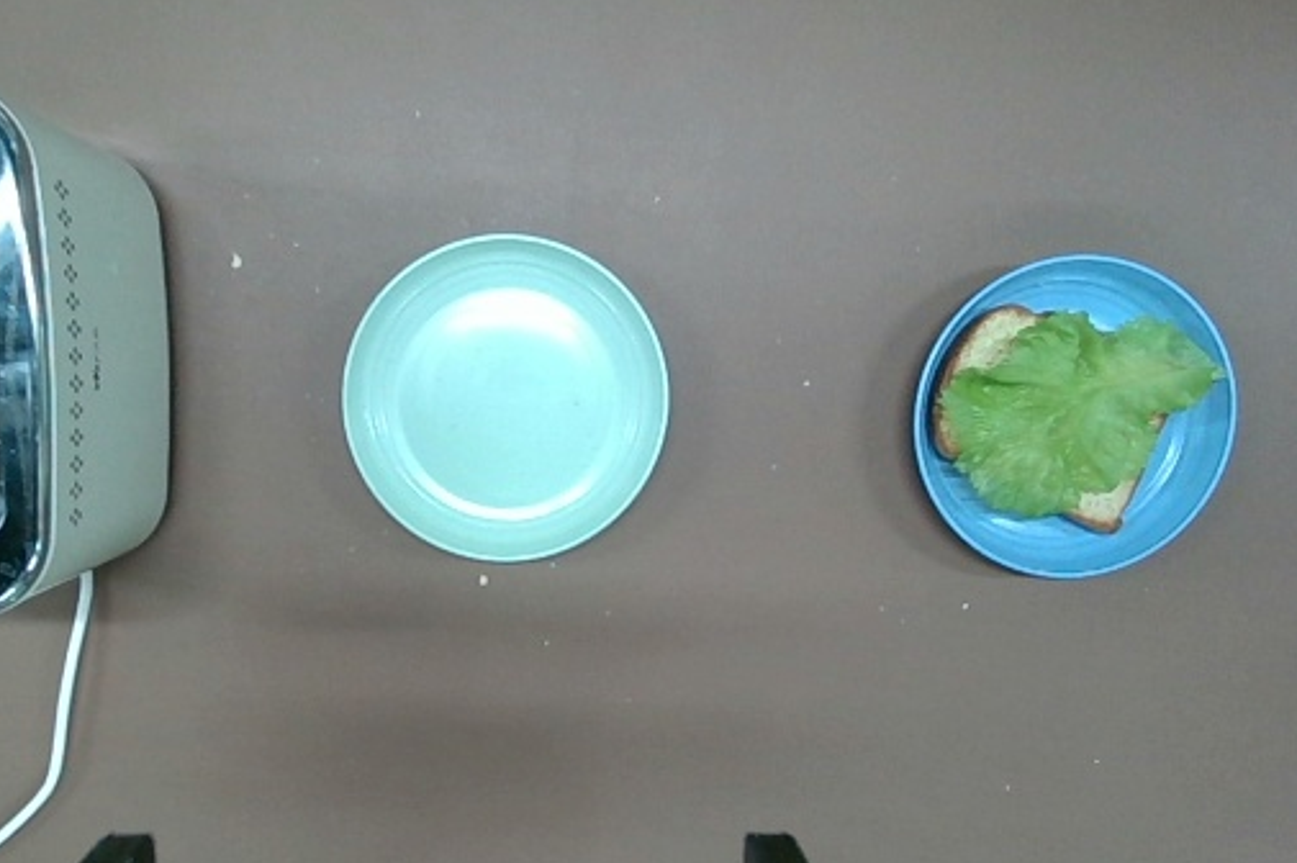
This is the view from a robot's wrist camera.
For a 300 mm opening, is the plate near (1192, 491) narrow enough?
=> Yes.
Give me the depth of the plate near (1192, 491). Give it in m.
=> 0.609 m.
